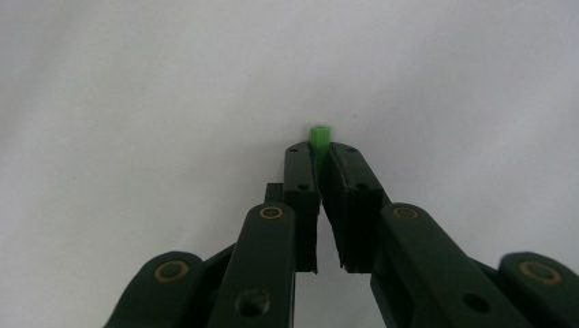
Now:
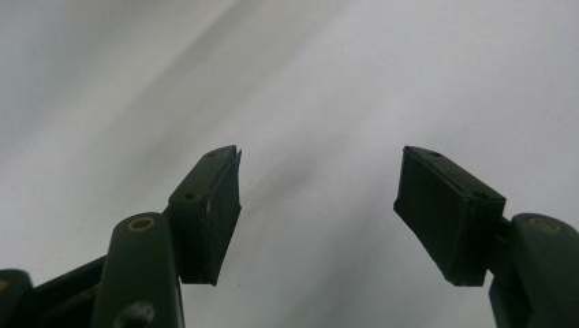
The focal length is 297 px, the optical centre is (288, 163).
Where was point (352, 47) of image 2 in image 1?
[24, 204]
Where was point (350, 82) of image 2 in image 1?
[38, 248]
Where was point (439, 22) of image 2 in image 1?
[128, 153]
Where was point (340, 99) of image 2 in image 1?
[33, 268]
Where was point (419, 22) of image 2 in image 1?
[102, 158]
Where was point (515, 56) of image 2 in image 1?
[240, 182]
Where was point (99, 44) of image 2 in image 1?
out of view
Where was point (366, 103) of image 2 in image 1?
[68, 267]
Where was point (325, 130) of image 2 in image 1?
[28, 306]
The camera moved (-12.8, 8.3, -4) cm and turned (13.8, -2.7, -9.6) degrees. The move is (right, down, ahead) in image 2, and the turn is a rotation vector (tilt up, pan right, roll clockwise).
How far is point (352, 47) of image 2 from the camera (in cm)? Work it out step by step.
Match in image 1: (24, 204)
Lens distortion: small
Without the rotation = (24, 204) rotated by (-13.8, 2.7, 9.6) degrees = (28, 232)
Shift in x = 28 - 352 = -324 px
Pixels from centre = 28 - 288 = -260 px
Depth = (focal length · move right - pixels from centre · move ahead) / shift = (297 · (-12.8) - (-260) · (-4)) / (-324) = (-3801.6 - 1040) / (-324) = -4841.6 / (-324) = 14.9 cm
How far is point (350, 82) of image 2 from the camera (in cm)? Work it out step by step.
Match in image 1: (38, 248)
Lens distortion: small
Without the rotation = (38, 248) rotated by (-13.8, 2.7, 9.6) degrees = (24, 281)
Shift in x = 24 - 350 = -326 px
Pixels from centre = 24 - 288 = -264 px
Depth = (focal length · move right - pixels from centre · move ahead) / shift = (297 · (-12.8) - (-264) · (-4)) / (-326) = (-3801.6 - 1056) / (-326) = -4857.6 / (-326) = 14.9 cm
